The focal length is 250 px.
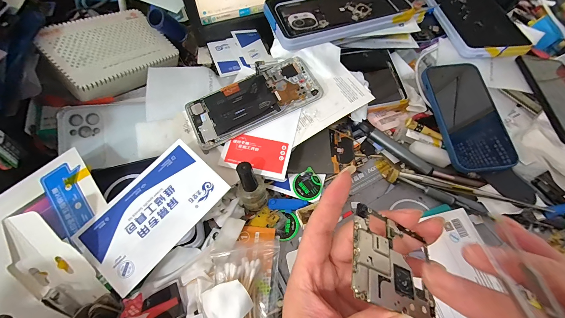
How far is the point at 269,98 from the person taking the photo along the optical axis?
305mm

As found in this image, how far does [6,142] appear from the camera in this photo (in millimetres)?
260

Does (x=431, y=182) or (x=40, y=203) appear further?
(x=431, y=182)

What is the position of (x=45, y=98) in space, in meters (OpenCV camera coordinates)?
(-0.302, -0.078, 0.314)

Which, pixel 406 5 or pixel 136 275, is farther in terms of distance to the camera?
pixel 406 5

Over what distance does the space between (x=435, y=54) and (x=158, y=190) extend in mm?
456

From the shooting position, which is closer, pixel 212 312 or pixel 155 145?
pixel 212 312

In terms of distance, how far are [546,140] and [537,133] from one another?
0.014 m

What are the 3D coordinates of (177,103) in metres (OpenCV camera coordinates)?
(-0.136, -0.071, 0.318)

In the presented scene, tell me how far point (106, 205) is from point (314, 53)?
0.301 m

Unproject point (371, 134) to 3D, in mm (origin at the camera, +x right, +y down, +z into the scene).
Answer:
(128, -35, 351)

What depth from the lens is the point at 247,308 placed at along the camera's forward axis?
0.248 m

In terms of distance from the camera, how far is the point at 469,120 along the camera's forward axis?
33.7cm

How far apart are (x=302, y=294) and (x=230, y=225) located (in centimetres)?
13.1

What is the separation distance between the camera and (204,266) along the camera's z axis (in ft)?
0.889

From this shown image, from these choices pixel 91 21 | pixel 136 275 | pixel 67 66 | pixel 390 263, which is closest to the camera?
pixel 390 263

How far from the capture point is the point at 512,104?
37.5 centimetres

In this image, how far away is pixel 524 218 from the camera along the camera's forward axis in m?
0.299

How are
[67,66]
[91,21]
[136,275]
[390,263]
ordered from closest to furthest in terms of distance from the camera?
[390,263] → [136,275] → [67,66] → [91,21]

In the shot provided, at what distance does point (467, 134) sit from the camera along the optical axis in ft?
1.099

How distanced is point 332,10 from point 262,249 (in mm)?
334

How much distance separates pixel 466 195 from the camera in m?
0.320

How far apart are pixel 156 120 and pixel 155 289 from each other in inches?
7.63
